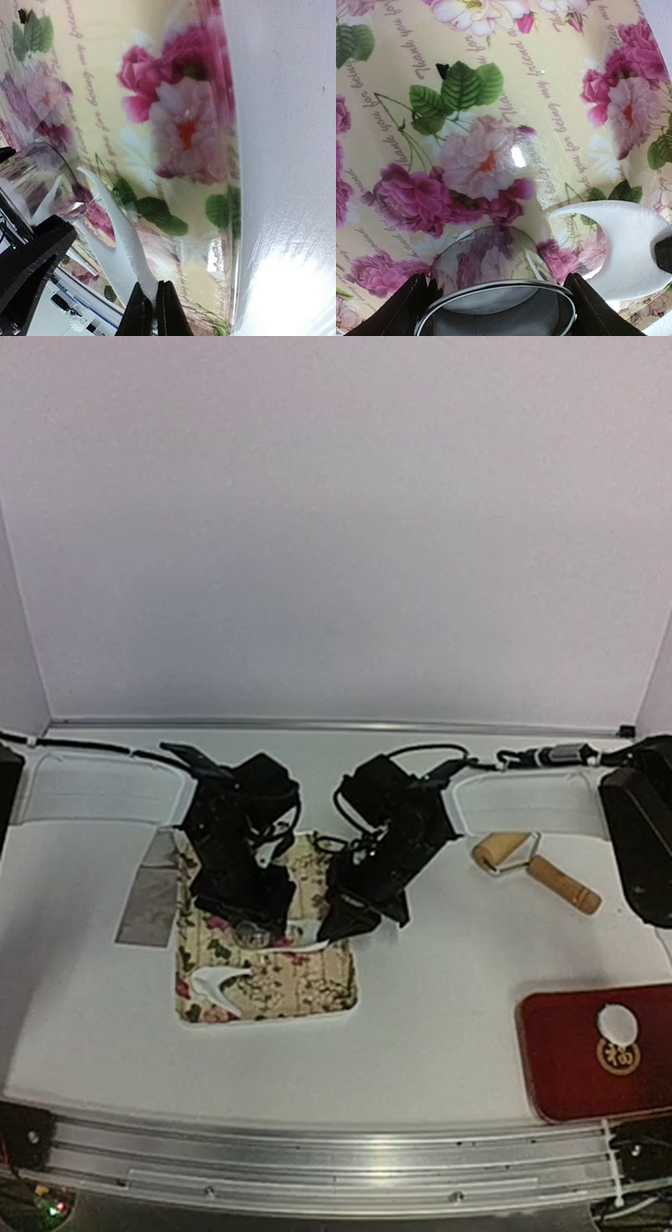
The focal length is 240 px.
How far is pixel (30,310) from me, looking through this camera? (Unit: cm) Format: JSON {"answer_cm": 9.4}
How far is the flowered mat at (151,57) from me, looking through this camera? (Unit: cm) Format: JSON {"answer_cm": 5.8}
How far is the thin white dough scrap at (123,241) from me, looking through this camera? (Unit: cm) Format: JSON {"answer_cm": 9.7}
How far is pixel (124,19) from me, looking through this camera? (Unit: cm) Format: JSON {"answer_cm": 5.5}
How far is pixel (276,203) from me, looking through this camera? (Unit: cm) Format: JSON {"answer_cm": 6.3}
